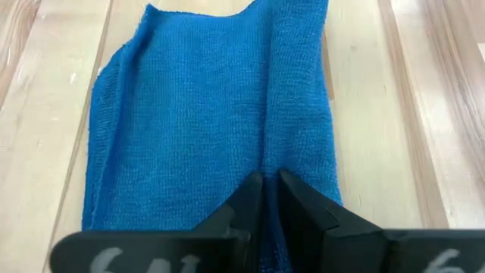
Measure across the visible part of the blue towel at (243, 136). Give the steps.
True size ≈ 11.4 cm
Endpoints: (89, 136), (332, 136)
Size in pixels = 332 − 89 = 243 px
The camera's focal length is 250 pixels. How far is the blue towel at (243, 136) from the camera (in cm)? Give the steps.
Depth = focal length × true size / size in pixels = 250 × 11.4 / 243 = 11.7 cm
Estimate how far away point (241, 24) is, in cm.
13.8
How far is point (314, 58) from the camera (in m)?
0.12
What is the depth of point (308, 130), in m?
0.11
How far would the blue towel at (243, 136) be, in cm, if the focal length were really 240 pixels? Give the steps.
Depth = focal length × true size / size in pixels = 240 × 11.4 / 243 = 11.3 cm
